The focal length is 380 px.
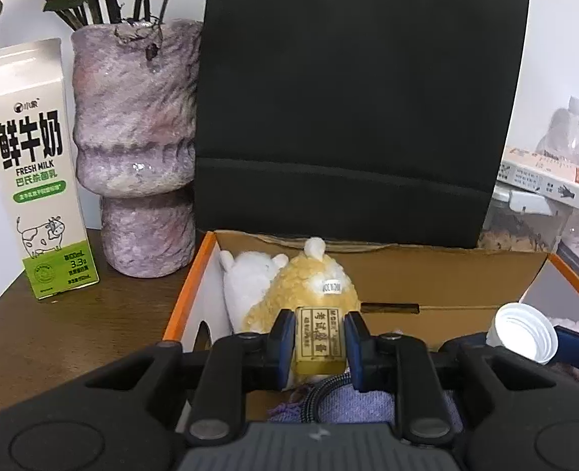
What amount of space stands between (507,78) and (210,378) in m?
0.29

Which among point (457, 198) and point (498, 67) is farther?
point (457, 198)

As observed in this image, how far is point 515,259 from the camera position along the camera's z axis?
0.31 m

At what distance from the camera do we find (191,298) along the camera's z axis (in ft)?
0.77

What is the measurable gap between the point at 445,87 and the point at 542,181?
0.435 feet

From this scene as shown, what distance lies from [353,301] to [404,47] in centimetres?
18.7

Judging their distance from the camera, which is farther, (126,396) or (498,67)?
(498,67)

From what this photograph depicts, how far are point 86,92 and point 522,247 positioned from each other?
0.42 metres

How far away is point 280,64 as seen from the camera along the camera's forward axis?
261mm

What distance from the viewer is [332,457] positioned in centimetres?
5.3

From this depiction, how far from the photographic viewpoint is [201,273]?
0.26 metres

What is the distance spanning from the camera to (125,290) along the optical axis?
13.32 inches

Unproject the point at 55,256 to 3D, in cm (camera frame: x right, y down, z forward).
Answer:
(-22.2, 2.0, 30.4)

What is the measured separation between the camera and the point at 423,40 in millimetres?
239

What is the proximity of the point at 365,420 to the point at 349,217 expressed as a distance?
163 mm

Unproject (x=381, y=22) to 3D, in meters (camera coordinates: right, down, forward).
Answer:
(0.065, -0.157, 0.238)

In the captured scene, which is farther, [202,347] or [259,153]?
[259,153]

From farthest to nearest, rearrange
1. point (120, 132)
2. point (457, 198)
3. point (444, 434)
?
point (457, 198)
point (120, 132)
point (444, 434)

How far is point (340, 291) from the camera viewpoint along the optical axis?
0.21 metres

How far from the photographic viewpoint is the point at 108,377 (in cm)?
7.8

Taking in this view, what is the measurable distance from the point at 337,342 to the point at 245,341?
0.134ft

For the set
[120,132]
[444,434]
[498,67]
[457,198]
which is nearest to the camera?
[444,434]

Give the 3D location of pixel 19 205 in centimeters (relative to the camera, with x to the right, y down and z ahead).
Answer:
(-23.7, -2.4, 26.5)
